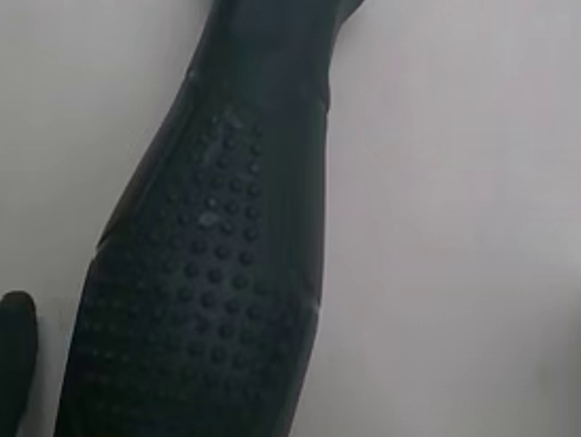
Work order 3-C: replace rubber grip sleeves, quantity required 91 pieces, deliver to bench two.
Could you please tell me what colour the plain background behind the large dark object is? Light grey
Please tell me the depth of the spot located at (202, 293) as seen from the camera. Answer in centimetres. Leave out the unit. 7.8
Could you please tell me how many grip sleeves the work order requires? 91 pieces
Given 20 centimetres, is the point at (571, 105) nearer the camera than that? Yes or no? yes
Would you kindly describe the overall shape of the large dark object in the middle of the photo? It is long, narrower towards the top and wider towards the bottom.
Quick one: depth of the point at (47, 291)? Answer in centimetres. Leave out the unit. 9.9
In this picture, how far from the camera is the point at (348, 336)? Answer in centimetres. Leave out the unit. 9.9
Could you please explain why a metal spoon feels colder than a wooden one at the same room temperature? Metal conducts heat away from your hand faster than wood does.
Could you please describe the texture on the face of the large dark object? It is covered with rows of small, rounded raised bumps.
